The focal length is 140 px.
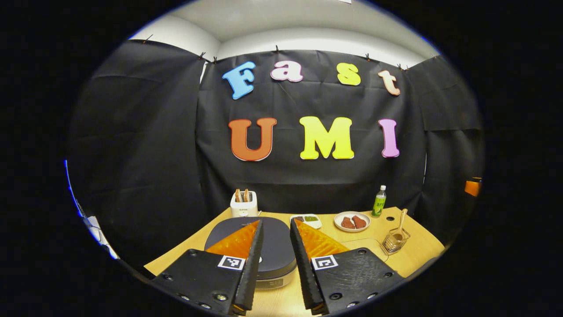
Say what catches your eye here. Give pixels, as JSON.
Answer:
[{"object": "desk", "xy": [422, 251]}, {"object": "closed rice cooker", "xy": [274, 251]}]

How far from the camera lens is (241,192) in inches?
27.11

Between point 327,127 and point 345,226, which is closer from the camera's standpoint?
point 345,226

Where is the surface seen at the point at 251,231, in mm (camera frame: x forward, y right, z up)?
(113, -26, -76)

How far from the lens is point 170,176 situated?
649mm

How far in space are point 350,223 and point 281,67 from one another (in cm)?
116.3

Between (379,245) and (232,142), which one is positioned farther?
(232,142)

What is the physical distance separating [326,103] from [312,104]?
83mm

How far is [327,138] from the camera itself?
0.769 meters

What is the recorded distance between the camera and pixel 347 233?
496 mm

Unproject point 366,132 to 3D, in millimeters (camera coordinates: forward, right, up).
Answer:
(730, 533, 189)

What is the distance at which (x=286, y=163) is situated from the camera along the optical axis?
79.6 cm

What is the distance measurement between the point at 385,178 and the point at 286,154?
0.677 metres

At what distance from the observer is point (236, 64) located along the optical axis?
2.678 ft

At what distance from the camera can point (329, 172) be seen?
77.4cm

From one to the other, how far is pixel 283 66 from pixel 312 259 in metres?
1.100

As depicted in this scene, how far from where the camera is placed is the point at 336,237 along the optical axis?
0.479m

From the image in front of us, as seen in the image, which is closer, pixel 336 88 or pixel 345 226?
pixel 345 226
